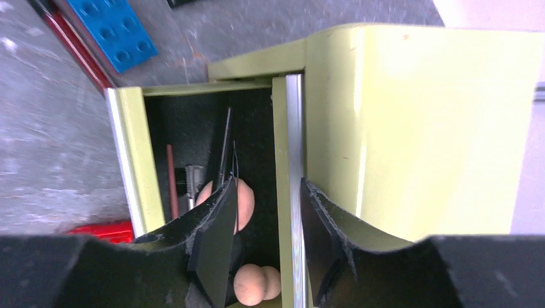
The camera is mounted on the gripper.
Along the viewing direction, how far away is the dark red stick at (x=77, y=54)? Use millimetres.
200 mm.
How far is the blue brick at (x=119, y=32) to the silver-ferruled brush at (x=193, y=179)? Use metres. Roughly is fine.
0.13 m.
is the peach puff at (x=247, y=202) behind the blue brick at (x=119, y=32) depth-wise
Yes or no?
Yes.
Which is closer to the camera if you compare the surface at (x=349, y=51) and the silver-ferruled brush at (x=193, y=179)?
The surface at (x=349, y=51).
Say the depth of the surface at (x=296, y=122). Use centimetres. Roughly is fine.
16 cm.
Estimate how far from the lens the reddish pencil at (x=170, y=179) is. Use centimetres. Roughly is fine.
24 cm.
